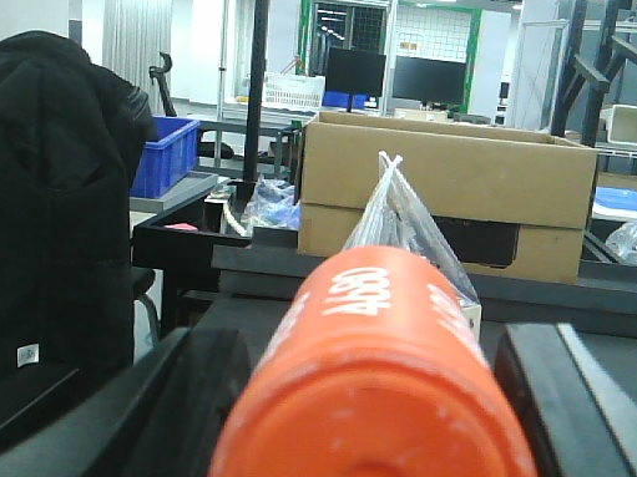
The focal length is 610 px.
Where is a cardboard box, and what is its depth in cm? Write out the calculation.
Location: (507, 193)
Edge pixels: (301, 179), (587, 211)
Span in pixels = sqrt((587 - 301)^2 + (211 - 179)^2) = 288 px
Real span ≈ 44.8 cm
Depth = focal length * real span / span in pixels = 610 * 44.8 / 288 = 94.9 cm
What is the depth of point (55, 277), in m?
0.976
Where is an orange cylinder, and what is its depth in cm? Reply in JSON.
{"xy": [372, 411], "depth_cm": 7.9}
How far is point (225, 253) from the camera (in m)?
0.937
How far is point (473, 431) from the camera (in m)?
0.077
